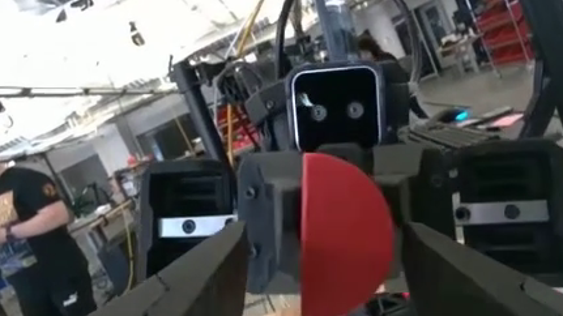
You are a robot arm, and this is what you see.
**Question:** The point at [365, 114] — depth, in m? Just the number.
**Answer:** 0.208

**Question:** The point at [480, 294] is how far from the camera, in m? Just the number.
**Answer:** 0.070

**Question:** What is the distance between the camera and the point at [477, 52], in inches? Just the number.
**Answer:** 195.3

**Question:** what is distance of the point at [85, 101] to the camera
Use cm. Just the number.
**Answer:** 494.3

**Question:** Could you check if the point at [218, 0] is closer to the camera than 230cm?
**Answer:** No.

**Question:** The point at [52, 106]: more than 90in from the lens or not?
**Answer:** Yes.

